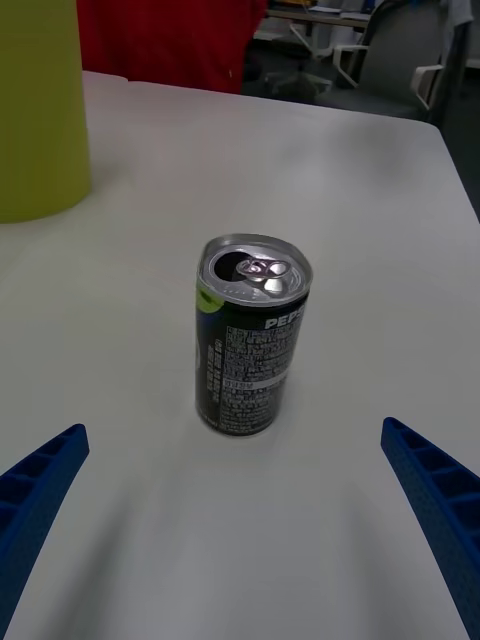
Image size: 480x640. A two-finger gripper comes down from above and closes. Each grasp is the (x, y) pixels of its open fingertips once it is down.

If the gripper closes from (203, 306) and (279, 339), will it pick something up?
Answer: No

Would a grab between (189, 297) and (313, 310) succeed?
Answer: Yes

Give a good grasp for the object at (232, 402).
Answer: [[177, 305], [324, 323]]

